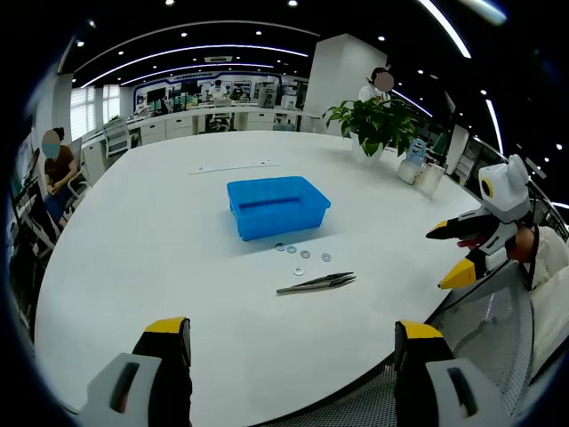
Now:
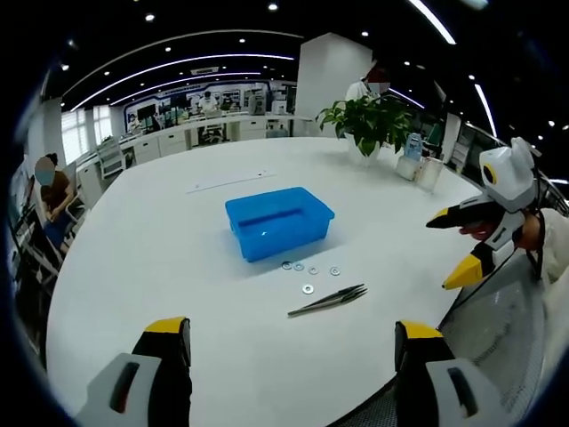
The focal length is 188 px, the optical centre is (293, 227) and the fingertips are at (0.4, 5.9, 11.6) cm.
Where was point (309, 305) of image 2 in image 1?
[297, 285]
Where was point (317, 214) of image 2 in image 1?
[314, 203]
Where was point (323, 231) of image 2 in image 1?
[318, 219]
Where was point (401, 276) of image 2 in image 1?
[394, 269]
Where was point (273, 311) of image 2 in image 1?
[263, 289]
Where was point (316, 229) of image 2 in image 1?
[312, 216]
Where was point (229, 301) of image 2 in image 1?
[222, 278]
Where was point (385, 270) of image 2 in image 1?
[377, 262]
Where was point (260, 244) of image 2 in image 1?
[257, 225]
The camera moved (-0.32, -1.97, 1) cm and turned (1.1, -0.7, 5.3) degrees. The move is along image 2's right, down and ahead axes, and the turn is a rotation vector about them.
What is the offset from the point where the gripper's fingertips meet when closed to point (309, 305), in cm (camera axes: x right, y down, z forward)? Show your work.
In image 1: (297, 285)
Lens distortion: too large to triangulate
Depth by eye ≈ 24.0 cm
Right of the camera ≈ 2.2 cm
Down from the camera ≈ 10.4 cm
From the fingertips = (right, down, depth) - fingertips = (2.2, 10.4, 24.0) - (0.4, 5.9, 11.6) = (1.8, 4.5, 12.4) cm
Between the fingers? no
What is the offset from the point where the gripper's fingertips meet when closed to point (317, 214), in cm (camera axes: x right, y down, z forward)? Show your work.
In image 1: (314, 203)
Lens distortion: small
Without the rotation = (314, 203) rotated by (-1.1, 0.7, -5.3) degrees = (314, 205)
Shift in y = 205 - 214 = -9 px, too small to triangulate
Depth by eye ≈ 36.7 cm
Right of the camera = (x - centre x) · depth / focal length = (317 - 293) · 36.7 / 188 = 4.7 cm
Down from the camera = (y - centre y) · depth / focal length = (214 - 227) · 36.7 / 188 = -2.5 cm
From the fingertips = (right, down, depth) - fingertips = (4.7, -2.5, 36.7) - (0.4, 5.9, 11.6) = (4.3, -8.4, 25.1) cm
Between the fingers? no
